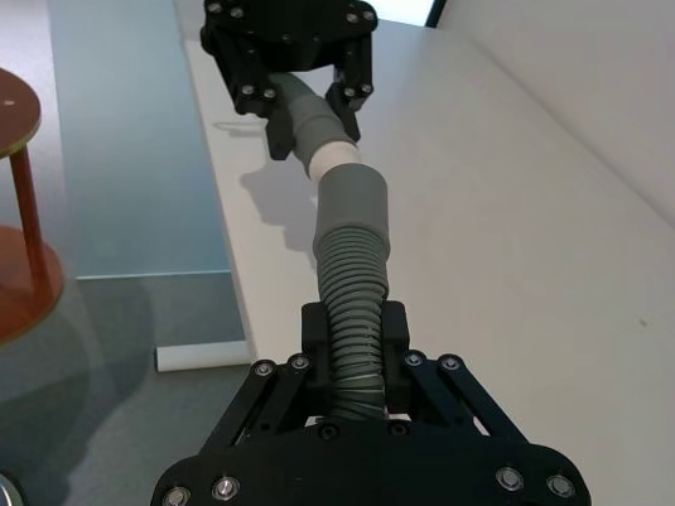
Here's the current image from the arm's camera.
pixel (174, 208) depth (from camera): 116.1 centimetres
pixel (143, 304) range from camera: 123.0 centimetres
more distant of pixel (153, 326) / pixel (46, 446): pixel (153, 326)
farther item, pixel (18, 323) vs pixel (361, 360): pixel (18, 323)
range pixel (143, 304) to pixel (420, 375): 119.8 centimetres
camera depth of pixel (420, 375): 15.0 centimetres
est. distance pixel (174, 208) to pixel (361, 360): 108.3 centimetres
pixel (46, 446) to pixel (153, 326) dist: 33.4 centimetres
